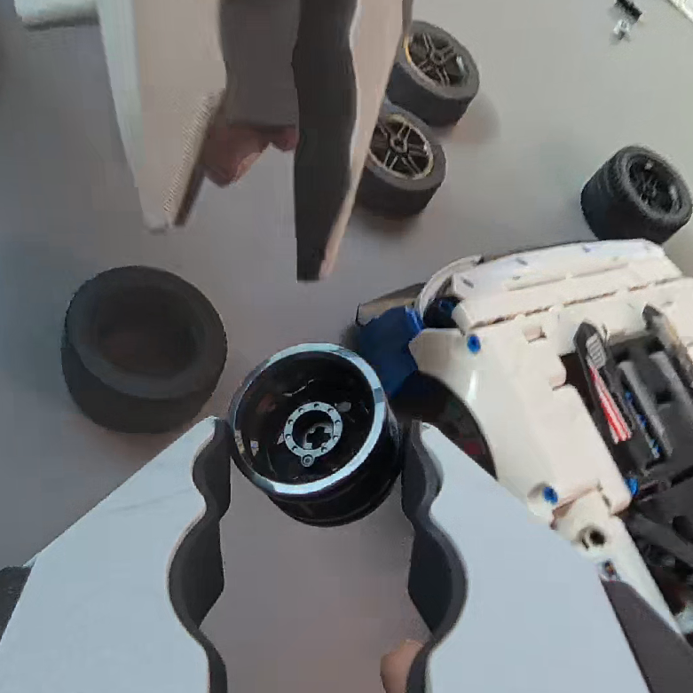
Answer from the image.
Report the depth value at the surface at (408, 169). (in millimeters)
About 287 millimeters.
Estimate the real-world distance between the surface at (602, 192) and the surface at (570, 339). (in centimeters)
About 13.3 centimeters.
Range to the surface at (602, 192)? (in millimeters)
About 333 millimeters.
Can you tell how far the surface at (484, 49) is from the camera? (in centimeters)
About 37.2 centimeters.
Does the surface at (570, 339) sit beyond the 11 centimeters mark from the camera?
Yes.
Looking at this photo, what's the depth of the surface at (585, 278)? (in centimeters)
About 24.4 centimeters.
